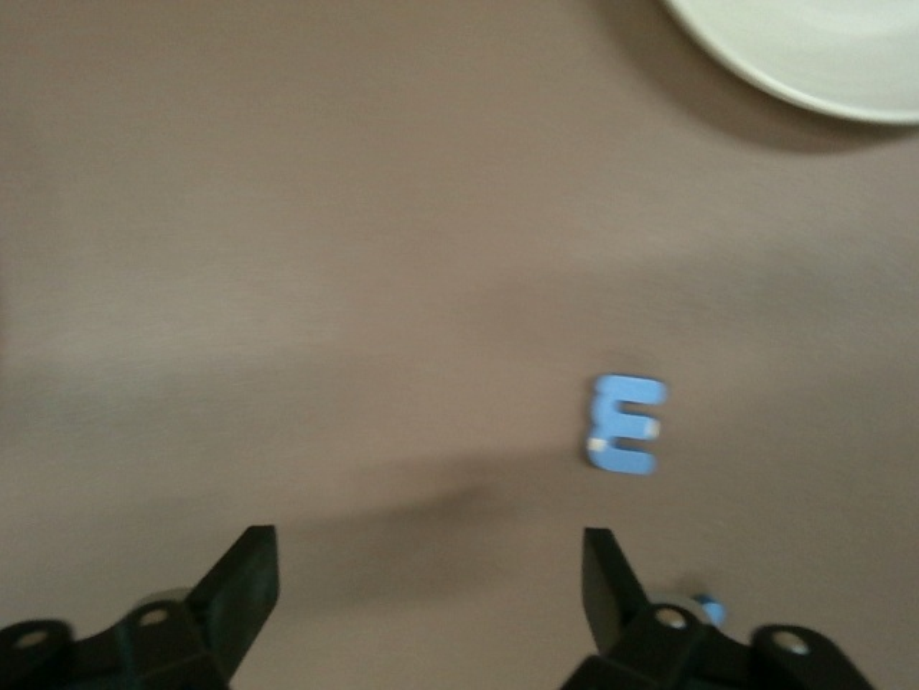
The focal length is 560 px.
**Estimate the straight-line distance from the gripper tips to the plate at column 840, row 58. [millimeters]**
Close to 230 mm.

